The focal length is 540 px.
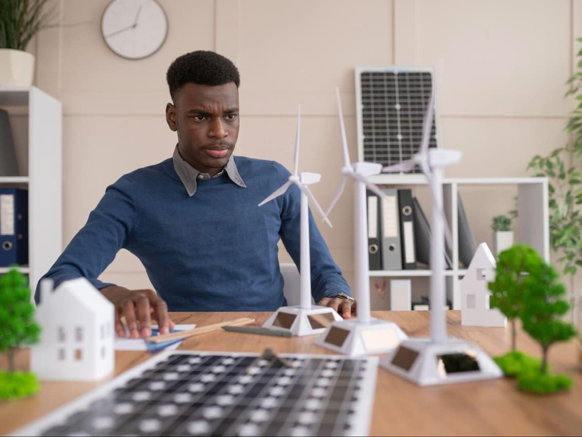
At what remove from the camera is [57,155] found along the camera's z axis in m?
2.90

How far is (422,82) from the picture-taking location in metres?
2.94

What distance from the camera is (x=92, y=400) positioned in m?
0.71

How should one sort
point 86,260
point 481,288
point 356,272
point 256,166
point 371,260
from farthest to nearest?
point 371,260 → point 256,166 → point 86,260 → point 481,288 → point 356,272

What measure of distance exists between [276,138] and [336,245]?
0.69 m

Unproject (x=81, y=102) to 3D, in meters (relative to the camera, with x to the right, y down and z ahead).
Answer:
(-1.16, -0.64, 3.01)

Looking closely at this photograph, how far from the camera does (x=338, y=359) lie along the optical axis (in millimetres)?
910

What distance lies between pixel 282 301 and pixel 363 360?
3.38ft

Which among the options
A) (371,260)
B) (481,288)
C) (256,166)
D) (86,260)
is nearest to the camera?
(481,288)

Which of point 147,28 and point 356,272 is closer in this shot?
point 356,272

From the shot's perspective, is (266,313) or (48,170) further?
(48,170)

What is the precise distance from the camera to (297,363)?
87 centimetres

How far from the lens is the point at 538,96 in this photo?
3.08 metres

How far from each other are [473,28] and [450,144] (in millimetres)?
672

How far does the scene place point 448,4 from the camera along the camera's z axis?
3067 mm

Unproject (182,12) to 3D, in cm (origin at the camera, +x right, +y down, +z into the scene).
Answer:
(-61, -115, 303)

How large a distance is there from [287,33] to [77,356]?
2.57 meters

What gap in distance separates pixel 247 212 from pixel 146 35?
166cm

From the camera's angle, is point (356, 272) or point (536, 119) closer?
point (356, 272)

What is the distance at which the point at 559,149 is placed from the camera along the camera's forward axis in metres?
2.99

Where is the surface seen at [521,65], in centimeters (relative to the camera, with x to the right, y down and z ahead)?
(131, -87, 308)

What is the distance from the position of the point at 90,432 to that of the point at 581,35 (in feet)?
11.0

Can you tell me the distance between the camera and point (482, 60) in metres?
3.07
